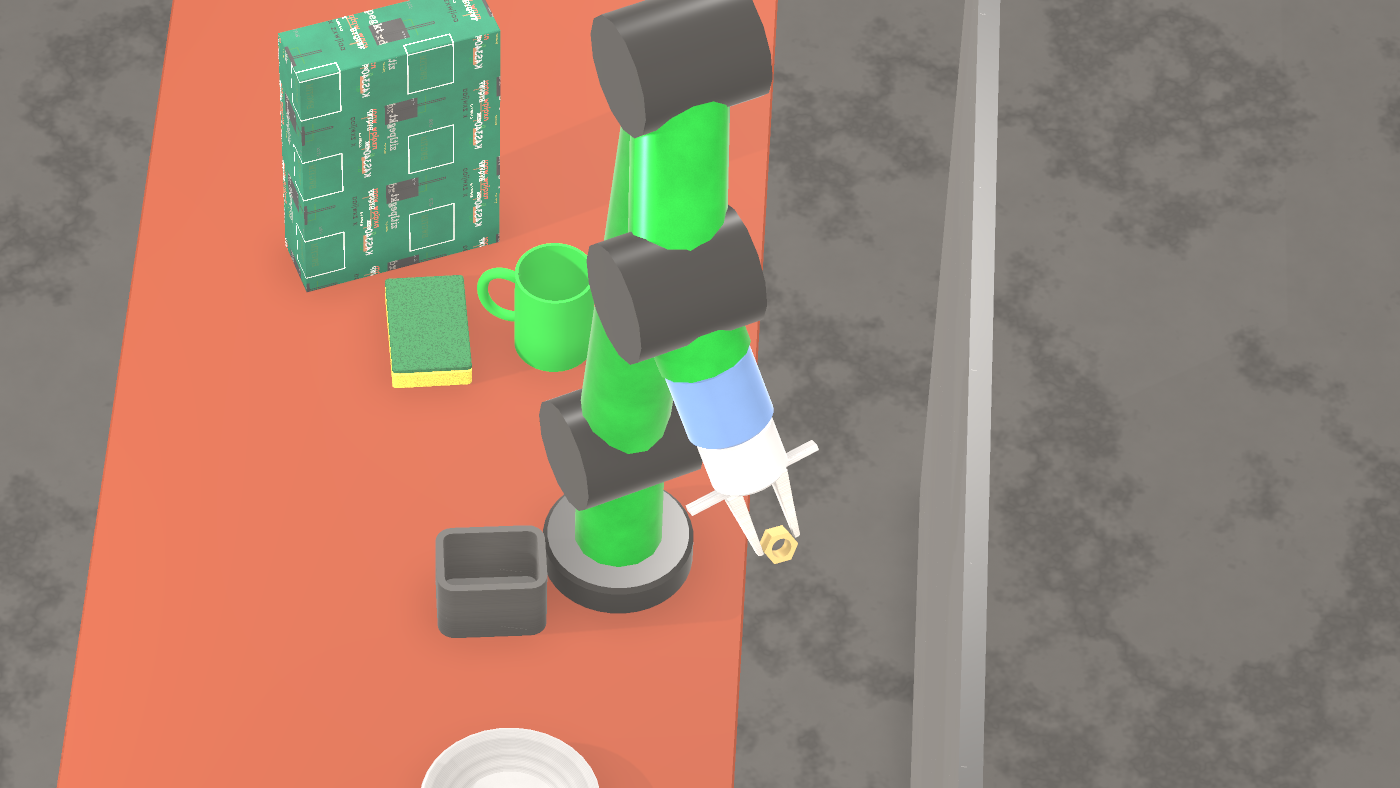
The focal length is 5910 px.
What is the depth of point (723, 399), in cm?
467.4
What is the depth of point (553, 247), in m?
5.336
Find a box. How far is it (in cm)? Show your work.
Location: (390, 138)
Edge pixels: (282, 148), (499, 140)
Apparent span = sqrt((499 - 282)^2 + (148 - 140)^2) = 217 px
True span: about 19.8 cm
Distance = focal length * true span / apparent span = 5910 * 19.8 / 217 = 539.3 cm
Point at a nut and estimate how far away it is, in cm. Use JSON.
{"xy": [784, 551], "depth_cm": 479.6}
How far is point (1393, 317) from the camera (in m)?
6.529
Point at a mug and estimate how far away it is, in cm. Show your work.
Location: (547, 306)
Edge pixels: (522, 255), (576, 366)
Apparent span = sqrt((576 - 522)^2 + (366 - 255)^2) = 123 px
True span: about 11.3 cm
Distance = focal length * true span / apparent span = 5910 * 11.3 / 123 = 543.0 cm
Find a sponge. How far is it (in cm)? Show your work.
Location: (428, 331)
Edge pixels: (388, 334), (467, 328)
Apparent span = sqrt((467 - 388)^2 + (334 - 328)^2) = 79 px
True span: about 7.2 cm
Distance = focal length * true span / apparent span = 5910 * 7.2 / 79 = 538.6 cm
